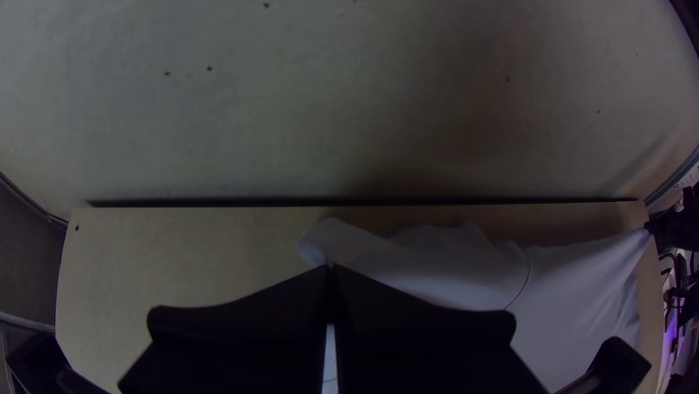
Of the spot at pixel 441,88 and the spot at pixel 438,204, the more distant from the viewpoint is the spot at pixel 438,204.
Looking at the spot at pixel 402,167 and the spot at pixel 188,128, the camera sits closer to the spot at pixel 188,128.
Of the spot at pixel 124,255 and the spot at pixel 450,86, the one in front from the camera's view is the spot at pixel 450,86.
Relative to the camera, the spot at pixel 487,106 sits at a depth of 17 centimeters.
